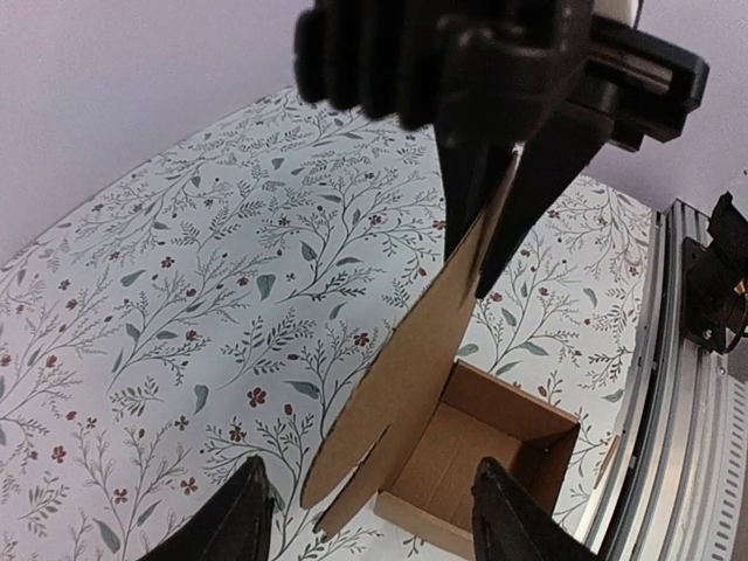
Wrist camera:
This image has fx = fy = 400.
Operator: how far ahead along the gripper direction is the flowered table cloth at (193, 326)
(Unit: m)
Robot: Approx. 0.237 m.
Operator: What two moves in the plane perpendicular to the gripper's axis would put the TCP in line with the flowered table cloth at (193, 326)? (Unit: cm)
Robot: Move the gripper 17.0 cm left and 10.7 cm down.
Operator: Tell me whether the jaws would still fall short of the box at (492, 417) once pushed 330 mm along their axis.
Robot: No.
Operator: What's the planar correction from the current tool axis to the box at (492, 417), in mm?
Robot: To center the box at (492, 417) on the tool axis, the gripper moves 93 mm right and 132 mm down.
